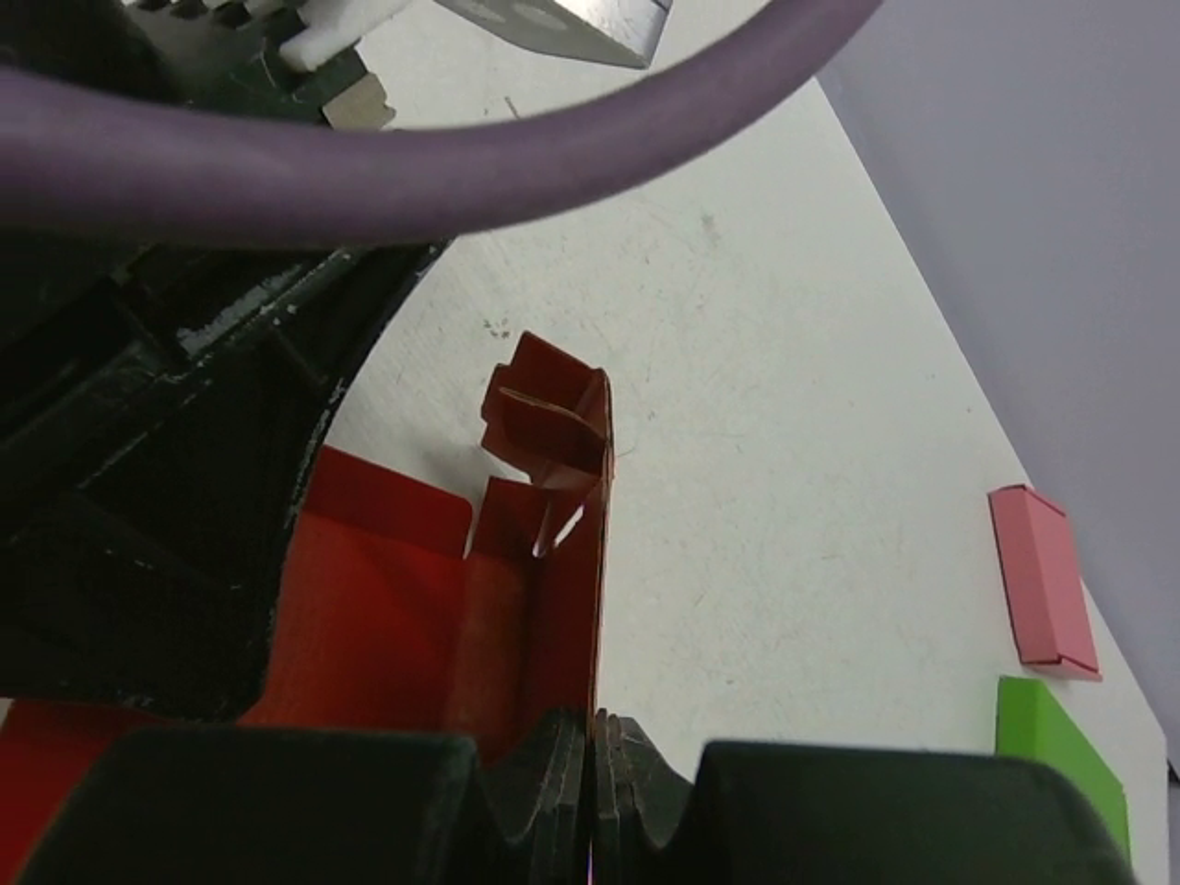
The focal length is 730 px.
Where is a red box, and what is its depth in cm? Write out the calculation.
Pixel: (1035, 535)
Endpoints: (1023, 485), (1061, 675)
Span in the image = √((1061 − 1023)² + (675 − 485)²) = 194 px
True span ≈ 13.3 cm
Distance from the camera = focal length × true span / span in the image = 730 × 13.3 / 194 = 50.0 cm
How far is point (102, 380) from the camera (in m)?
0.089
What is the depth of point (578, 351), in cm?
29.6
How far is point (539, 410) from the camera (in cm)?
15.9
